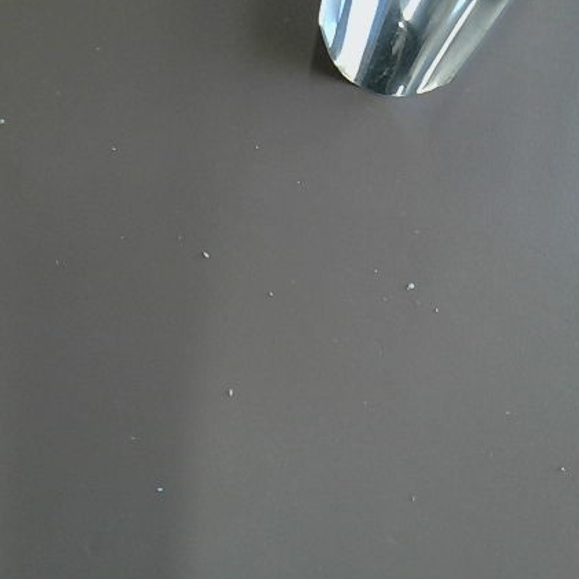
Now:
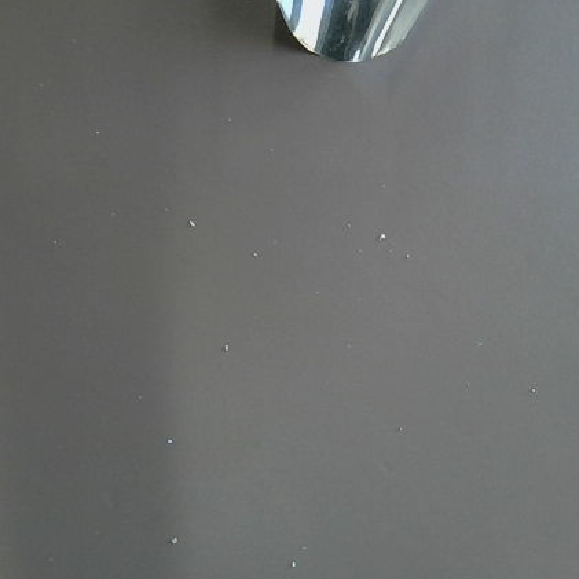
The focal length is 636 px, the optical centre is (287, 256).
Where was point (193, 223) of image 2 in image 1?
[207, 254]
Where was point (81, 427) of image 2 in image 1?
[66, 464]
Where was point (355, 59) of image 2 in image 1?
[398, 94]
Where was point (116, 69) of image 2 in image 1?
[140, 83]
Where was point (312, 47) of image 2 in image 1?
[353, 77]
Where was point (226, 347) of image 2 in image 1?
[230, 391]
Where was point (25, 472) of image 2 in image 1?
[0, 508]
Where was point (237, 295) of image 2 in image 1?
[247, 335]
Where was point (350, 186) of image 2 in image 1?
[379, 229]
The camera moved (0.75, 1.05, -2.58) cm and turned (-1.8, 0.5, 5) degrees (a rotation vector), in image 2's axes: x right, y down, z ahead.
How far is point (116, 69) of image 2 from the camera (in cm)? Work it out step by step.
In image 1: (140, 83)
Lens distortion: small
Without the rotation = (140, 83) rotated by (1.8, -0.5, -5) degrees = (117, 75)
Shift in y = 75 − 69 = 6 px, too small to triangulate
Estimated depth ≈ 33.0 cm
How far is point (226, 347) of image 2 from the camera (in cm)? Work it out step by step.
In image 1: (230, 391)
Lens distortion: small
Without the rotation = (230, 391) rotated by (1.8, -0.5, -5) degrees = (236, 375)
Shift in y = 375 − 347 = 28 px
Pixels from centre = 375 − 256 = 119 px
Depth = (focal length × move down − pixels from centre × move ahead) ÷ shift = (636 × 1.05 − 119 × (-2.58)) ÷ 28 = (667.8 − (-307.02)) ÷ 28 = 974.82 ÷ 28 = 34.8 cm
